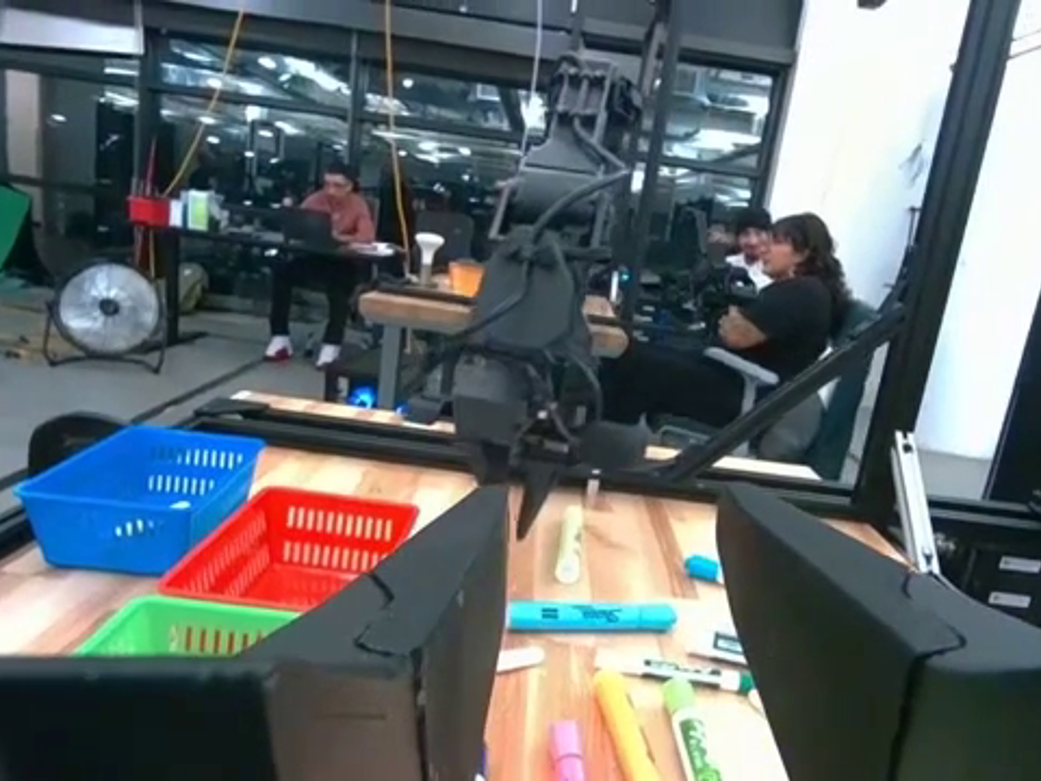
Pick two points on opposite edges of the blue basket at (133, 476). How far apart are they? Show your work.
True span ≈ 17.5 cm
Opposite edges: (45, 553), (257, 440)
Span in pixels = √((257 - 45)² + (553 - 440)²) = 240 px
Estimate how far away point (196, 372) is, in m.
3.850
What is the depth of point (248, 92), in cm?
387.2
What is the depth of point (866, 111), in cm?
353.8
